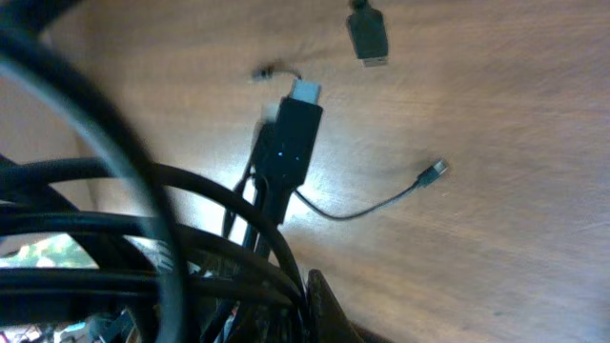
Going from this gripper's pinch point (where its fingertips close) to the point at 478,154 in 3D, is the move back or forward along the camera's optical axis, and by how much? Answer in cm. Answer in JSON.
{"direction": "forward", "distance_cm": 13.3}

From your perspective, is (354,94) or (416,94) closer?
(416,94)

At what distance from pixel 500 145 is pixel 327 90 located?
15.1 centimetres

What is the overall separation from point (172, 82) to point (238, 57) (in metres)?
0.147

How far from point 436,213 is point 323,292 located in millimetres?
212

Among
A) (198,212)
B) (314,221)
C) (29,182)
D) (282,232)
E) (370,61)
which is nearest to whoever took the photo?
(29,182)

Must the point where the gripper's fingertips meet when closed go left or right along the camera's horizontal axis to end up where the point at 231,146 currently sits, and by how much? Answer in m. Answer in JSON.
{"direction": "left", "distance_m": 0.092}

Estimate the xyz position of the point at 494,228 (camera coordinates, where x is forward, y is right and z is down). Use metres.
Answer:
(0.234, 0.146, 0.044)

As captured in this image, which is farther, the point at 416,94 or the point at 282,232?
the point at 282,232

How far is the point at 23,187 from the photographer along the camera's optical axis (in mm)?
68

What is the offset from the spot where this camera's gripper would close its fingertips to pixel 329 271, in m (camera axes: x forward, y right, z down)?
(0.254, 0.031, 0.079)

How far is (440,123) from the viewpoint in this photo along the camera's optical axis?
239 mm

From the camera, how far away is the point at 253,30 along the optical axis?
33.0cm

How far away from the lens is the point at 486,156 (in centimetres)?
22.5

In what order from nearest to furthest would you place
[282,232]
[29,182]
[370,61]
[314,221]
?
[29,182] < [370,61] < [314,221] < [282,232]

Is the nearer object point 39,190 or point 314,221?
point 39,190

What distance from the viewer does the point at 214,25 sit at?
0.364 metres

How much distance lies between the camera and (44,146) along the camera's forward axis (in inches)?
27.15

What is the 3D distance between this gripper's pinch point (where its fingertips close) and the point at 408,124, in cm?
19.6

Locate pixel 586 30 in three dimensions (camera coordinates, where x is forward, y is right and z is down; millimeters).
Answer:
(178, 165, -81)

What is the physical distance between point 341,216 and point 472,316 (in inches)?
5.59

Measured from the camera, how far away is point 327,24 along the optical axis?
0.276 m

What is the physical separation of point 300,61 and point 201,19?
6.33 inches

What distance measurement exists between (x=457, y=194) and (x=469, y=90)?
81mm

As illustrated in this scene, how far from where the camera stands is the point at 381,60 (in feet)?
0.836

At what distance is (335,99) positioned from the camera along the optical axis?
28.9 cm

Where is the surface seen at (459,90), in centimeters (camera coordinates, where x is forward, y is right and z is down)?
(22.5, 11.5, -5.9)
